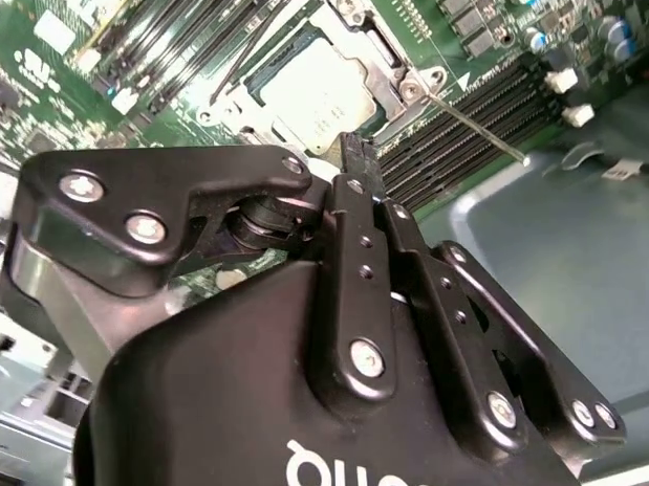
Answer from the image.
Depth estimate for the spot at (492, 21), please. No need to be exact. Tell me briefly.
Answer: 7 inches from the camera.
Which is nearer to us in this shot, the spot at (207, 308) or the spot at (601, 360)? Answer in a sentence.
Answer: The spot at (207, 308) is closer to the camera.
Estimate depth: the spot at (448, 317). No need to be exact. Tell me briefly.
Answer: Depth: 3 inches.
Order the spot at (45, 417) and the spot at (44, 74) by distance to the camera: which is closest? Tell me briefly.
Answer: Looks like the spot at (44, 74).
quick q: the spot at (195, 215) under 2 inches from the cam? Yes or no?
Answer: no
